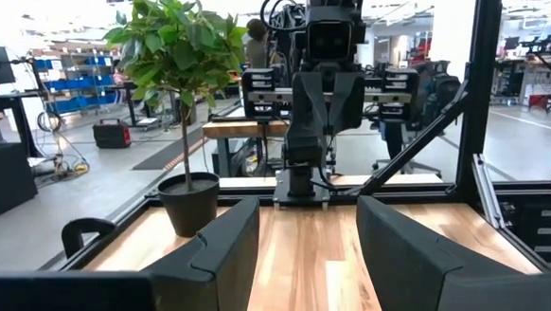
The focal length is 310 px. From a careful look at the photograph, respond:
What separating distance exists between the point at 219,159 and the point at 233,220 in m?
1.928

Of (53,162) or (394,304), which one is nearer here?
(394,304)

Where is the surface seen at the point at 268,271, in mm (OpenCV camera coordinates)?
(-11, 188, 496)

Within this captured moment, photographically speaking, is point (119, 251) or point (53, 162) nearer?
point (119, 251)

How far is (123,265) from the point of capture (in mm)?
537

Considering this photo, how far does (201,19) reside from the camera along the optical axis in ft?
1.603

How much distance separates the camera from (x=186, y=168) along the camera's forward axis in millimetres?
614

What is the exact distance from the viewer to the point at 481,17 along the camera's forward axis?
566mm

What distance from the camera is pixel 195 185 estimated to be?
655 millimetres

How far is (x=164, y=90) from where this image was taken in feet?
1.699

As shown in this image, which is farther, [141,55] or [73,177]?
[73,177]

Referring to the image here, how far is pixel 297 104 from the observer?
0.335m

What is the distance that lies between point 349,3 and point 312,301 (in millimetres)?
385

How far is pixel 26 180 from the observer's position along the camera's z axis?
309.2 centimetres

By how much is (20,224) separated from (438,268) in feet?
11.227

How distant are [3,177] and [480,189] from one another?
12.183ft

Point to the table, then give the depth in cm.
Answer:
[306,275], 48.2 cm

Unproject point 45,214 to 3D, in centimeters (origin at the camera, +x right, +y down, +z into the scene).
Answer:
(-204.4, 52.8, 276.2)
